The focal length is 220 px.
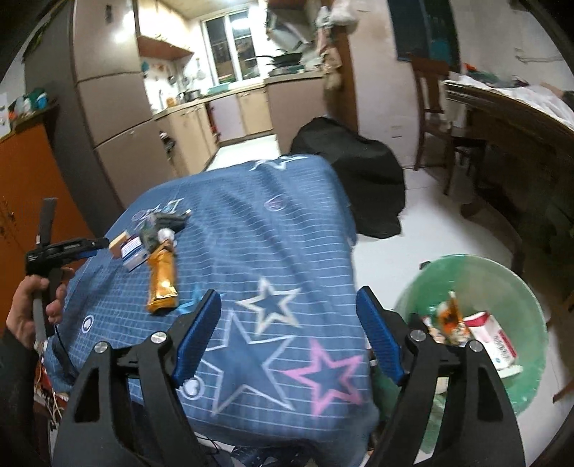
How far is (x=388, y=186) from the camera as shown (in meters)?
1.170

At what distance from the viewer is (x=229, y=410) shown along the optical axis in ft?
0.477

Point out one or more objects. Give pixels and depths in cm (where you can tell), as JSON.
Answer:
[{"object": "wooden dining table", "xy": [517, 119]}, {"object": "orange wrapper", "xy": [163, 278], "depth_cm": 24.6}, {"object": "green-lined bin", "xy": [502, 287]}, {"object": "box", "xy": [133, 253], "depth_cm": 30.9}]

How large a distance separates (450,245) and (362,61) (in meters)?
1.231

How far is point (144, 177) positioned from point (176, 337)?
4.093ft

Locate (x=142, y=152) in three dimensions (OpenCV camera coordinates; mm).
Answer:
(-818, -473, 960)

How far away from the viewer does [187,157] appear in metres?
1.720

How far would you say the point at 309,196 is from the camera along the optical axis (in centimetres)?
37.7

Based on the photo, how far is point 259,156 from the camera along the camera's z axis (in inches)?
87.55

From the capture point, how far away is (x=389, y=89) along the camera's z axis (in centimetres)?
115.3

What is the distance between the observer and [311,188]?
398 millimetres

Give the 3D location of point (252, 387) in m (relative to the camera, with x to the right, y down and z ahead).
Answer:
(-0.033, 0.134, 0.162)

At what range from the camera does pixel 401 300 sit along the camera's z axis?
0.753ft

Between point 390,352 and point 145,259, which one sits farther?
point 145,259

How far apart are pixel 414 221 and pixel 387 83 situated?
969 mm

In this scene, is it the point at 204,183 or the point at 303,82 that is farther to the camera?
the point at 303,82

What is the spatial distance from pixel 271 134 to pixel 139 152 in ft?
7.460

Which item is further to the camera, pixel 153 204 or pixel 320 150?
pixel 320 150
